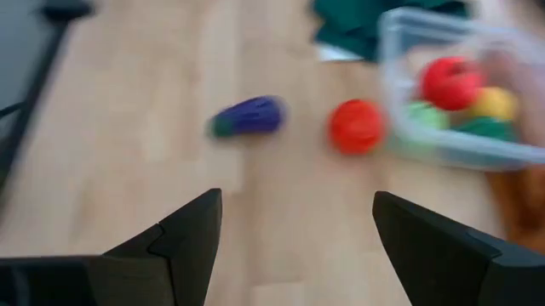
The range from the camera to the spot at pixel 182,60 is 12.7 inches.
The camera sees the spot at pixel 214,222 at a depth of 3.6 inches.
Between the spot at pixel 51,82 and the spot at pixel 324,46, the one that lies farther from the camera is the spot at pixel 324,46.
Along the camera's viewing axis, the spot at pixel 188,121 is 11.1 inches out.
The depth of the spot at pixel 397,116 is 9.1 inches.
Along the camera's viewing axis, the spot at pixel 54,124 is 10.4 inches out.
